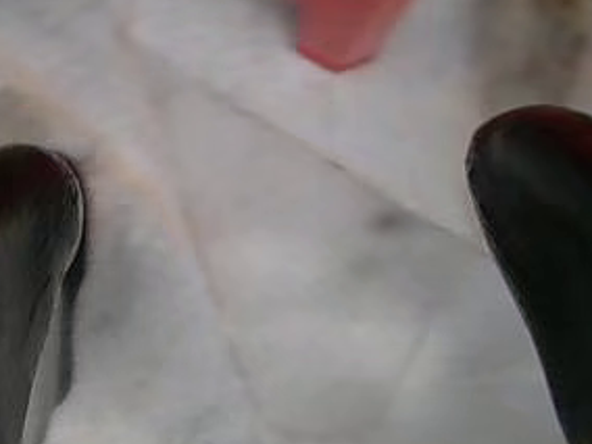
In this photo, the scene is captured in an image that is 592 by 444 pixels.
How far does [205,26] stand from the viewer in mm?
634

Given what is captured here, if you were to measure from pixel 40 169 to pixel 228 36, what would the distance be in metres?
0.56

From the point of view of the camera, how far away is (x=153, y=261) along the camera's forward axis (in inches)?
25.20

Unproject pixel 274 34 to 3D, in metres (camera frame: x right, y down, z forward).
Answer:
(-0.018, -0.144, 0.643)

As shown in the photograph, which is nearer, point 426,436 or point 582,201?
point 582,201

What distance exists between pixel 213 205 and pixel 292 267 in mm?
77

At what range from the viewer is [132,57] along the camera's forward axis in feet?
2.06

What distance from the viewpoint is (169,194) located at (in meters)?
0.64

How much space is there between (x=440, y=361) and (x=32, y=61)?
1.273ft

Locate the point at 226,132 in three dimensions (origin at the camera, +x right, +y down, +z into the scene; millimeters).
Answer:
(-54, -69, 642)

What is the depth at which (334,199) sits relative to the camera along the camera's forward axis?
659mm

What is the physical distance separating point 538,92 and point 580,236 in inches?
24.63

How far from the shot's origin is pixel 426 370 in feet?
2.23

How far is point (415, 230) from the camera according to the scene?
67.1cm

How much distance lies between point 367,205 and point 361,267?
0.158 feet

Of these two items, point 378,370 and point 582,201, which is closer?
point 582,201

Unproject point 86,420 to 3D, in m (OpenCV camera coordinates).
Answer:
(-0.160, 0.150, 0.639)

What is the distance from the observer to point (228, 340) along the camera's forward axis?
0.65 m

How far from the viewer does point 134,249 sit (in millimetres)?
637

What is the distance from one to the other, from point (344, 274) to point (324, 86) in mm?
144
